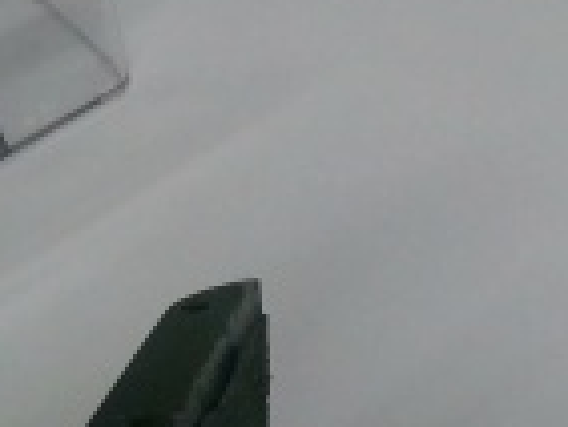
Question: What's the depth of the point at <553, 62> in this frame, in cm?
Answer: From where the picture was taken, the point at <553, 62> is about 27.3 centimeters away.

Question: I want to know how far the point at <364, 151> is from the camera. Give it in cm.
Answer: Seen from the camera, the point at <364, 151> lies at a depth of 25.3 centimeters.

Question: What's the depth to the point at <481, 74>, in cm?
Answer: The point at <481, 74> lies at roughly 27.0 centimeters from the camera.

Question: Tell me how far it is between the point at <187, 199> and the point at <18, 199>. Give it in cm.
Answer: The distance separating the point at <187, 199> and the point at <18, 199> is roughly 4.4 centimeters.

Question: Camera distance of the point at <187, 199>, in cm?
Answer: The point at <187, 199> appears at a camera distance of 24.4 centimeters.

